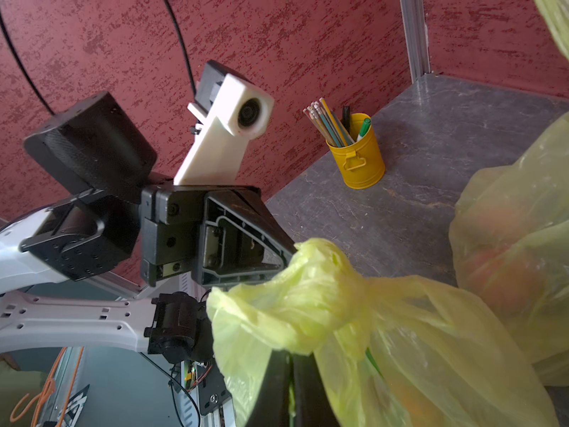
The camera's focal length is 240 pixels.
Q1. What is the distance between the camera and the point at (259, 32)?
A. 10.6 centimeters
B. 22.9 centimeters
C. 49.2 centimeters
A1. C.

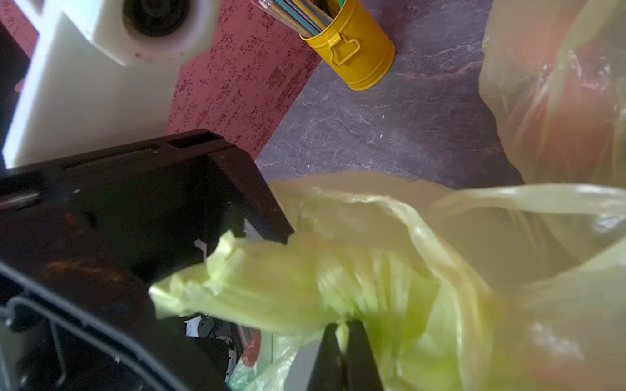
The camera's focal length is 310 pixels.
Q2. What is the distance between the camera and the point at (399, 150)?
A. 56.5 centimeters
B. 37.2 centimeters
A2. B.

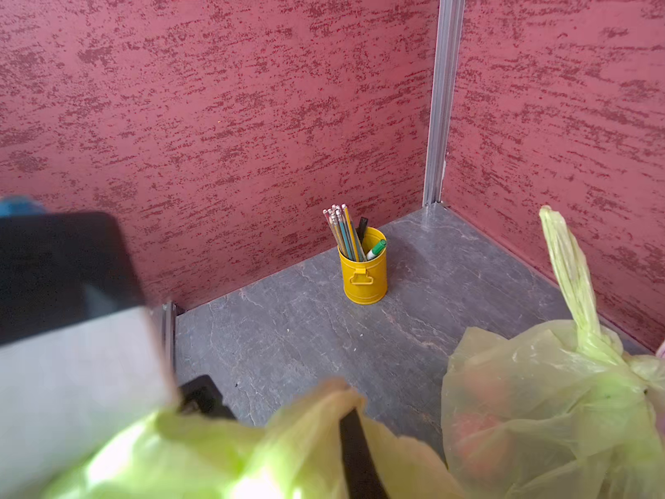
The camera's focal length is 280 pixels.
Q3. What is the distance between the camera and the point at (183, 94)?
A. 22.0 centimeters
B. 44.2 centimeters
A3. B.

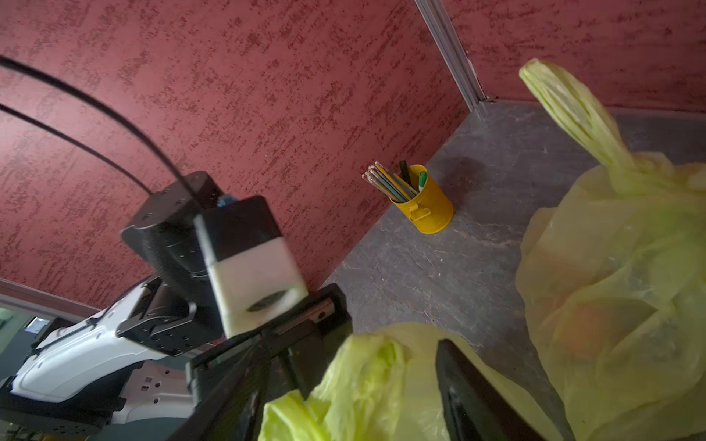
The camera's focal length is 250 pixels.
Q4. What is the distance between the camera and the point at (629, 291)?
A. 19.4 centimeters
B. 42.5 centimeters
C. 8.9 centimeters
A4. A.

